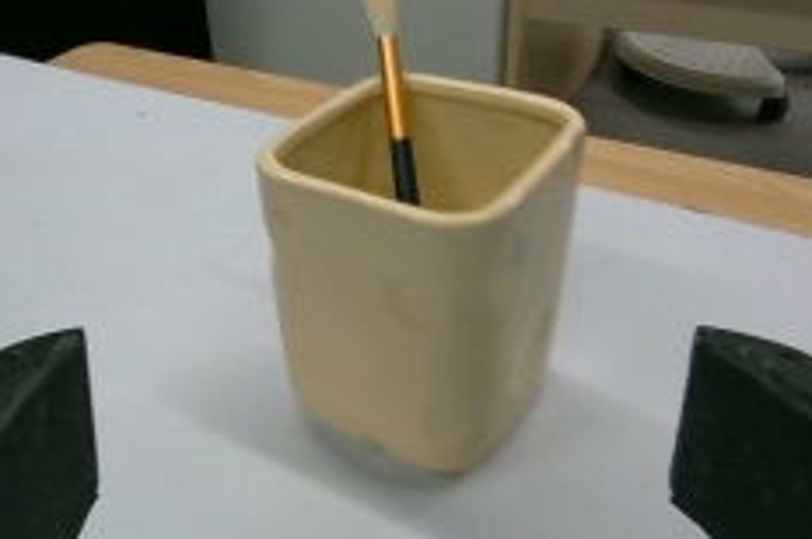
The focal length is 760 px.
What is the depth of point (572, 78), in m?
1.811
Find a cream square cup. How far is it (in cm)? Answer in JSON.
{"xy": [414, 285], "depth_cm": 21.0}
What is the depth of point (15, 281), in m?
0.381
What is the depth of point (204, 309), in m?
0.351
